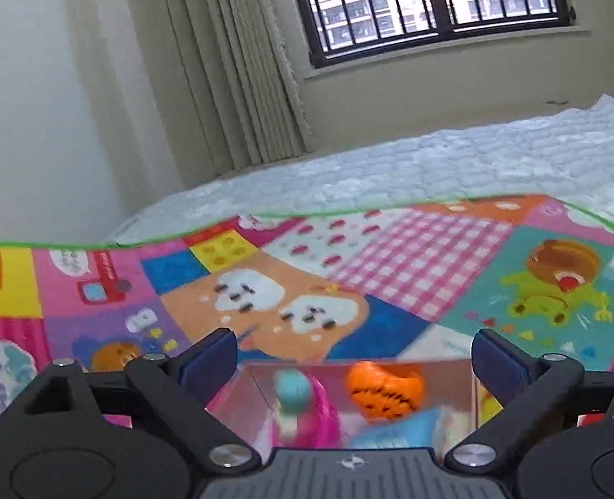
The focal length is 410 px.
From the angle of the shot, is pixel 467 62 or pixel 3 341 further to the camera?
pixel 467 62

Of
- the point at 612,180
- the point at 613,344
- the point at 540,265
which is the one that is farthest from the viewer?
the point at 612,180

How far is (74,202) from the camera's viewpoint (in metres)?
1.15

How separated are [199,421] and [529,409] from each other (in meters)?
0.06

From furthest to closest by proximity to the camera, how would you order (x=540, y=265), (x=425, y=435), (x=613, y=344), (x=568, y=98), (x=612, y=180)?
(x=568, y=98)
(x=612, y=180)
(x=540, y=265)
(x=613, y=344)
(x=425, y=435)

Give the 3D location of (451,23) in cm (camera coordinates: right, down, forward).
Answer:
(63.6, -103.5, 161.1)

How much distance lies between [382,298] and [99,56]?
4.345 feet

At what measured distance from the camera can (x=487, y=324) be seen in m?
0.37

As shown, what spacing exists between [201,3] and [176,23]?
158 mm

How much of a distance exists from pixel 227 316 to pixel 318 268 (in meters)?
0.14

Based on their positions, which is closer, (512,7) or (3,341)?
(3,341)

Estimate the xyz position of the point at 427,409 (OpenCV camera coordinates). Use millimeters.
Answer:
(84, 115, 273)

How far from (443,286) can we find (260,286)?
260 mm

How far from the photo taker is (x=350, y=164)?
1.03 metres

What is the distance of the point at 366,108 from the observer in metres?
1.82

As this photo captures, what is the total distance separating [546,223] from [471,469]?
1.641 ft

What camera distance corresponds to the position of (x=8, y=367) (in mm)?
411

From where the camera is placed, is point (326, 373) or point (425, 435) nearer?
point (425, 435)

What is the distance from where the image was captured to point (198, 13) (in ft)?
5.53

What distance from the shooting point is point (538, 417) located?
0.202 ft

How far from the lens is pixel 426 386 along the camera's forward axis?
0.927ft

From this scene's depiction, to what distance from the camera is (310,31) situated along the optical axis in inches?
69.14

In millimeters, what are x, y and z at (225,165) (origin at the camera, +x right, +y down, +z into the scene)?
(-403, -405, 1979)
